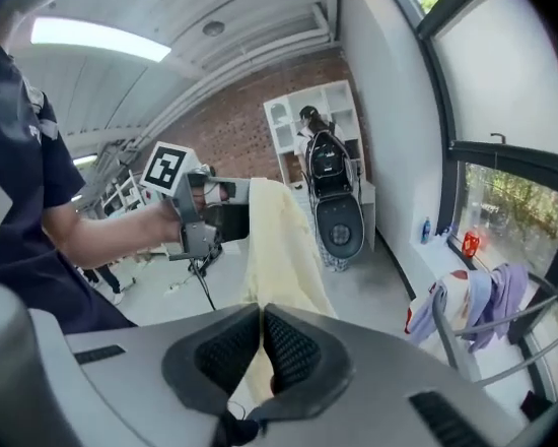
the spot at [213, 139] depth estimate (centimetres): 227
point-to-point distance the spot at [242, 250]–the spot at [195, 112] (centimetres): 254
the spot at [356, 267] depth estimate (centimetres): 152
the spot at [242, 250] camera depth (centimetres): 240
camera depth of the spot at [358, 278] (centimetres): 137
